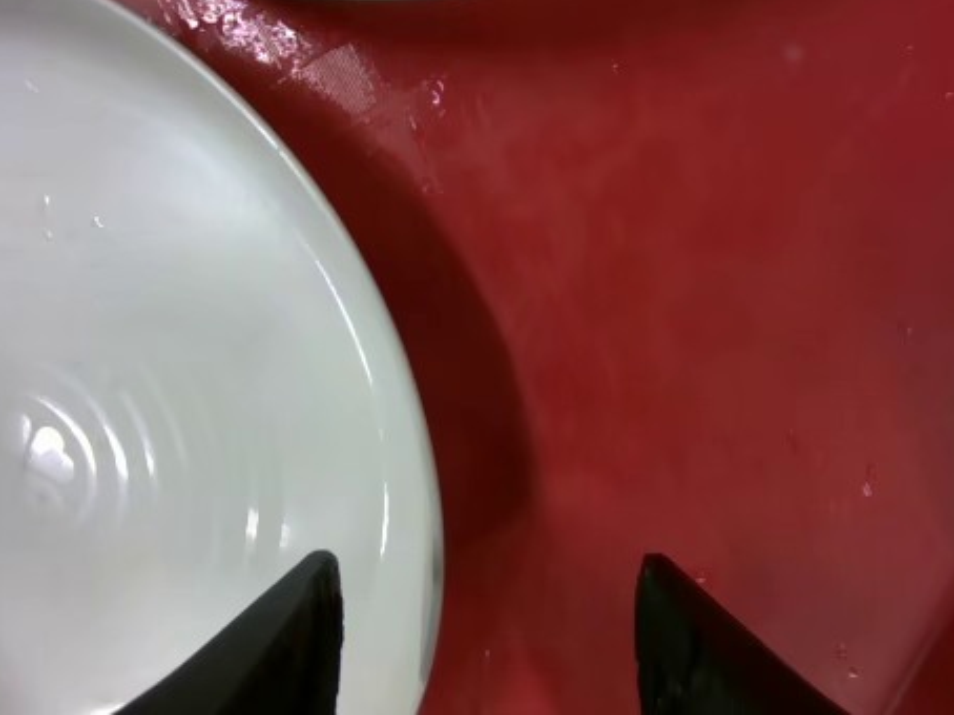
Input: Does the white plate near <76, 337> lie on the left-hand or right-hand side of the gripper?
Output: left
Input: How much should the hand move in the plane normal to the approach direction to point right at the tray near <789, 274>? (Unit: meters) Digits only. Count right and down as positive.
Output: (0.048, -0.034)
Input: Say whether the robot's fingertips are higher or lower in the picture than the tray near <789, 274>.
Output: lower
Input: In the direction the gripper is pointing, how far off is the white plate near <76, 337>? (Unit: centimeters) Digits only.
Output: 4.2
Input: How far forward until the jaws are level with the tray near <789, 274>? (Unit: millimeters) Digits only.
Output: 32
